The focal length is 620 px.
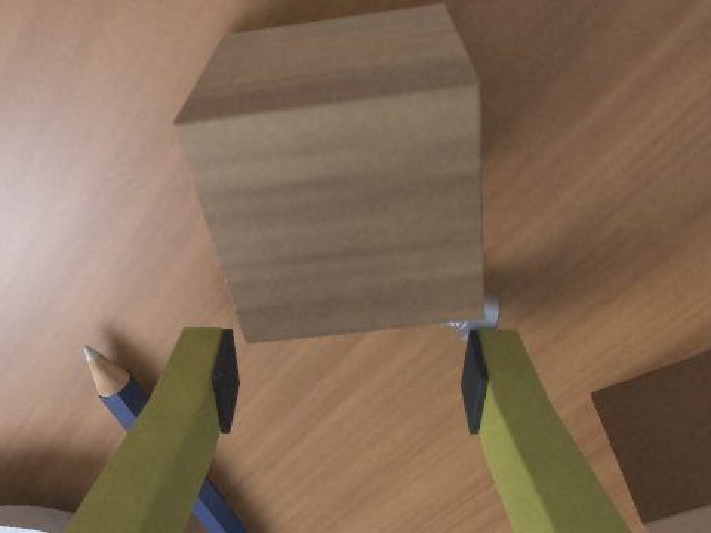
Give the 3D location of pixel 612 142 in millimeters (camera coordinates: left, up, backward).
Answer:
(-53, 25, -128)

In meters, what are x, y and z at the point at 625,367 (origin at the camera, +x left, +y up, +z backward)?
(-0.073, -0.027, -0.167)

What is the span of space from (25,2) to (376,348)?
107 millimetres

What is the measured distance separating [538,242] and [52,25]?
10.8cm

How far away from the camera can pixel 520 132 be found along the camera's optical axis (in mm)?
126

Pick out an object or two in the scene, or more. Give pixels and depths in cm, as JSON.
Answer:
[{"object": "block", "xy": [341, 173], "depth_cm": 8.6}, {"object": "pencil", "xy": [128, 407], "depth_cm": 16.1}]

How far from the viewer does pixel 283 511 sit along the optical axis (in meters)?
0.206

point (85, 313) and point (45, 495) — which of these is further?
point (45, 495)

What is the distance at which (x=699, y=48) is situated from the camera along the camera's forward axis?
11.6 cm

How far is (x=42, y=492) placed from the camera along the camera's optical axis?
19.9 centimetres

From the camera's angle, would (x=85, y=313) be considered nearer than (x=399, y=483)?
Yes

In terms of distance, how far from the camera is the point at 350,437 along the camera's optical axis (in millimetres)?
184

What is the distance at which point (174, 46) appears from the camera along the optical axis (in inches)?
4.56

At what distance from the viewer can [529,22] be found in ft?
0.372

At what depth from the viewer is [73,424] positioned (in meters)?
0.180

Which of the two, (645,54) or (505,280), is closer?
(645,54)

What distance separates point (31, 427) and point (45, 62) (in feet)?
0.365

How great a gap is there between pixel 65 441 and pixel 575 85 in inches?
6.61
